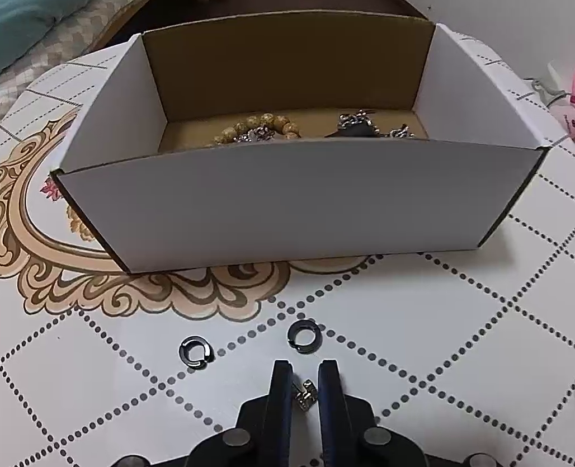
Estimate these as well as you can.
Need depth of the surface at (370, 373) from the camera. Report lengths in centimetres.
12.5 centimetres
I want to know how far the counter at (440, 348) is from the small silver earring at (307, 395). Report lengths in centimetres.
6.0 centimetres
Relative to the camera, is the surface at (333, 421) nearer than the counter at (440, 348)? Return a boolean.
True
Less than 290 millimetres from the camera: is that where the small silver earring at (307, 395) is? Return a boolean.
True
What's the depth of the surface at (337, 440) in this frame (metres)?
0.072 metres
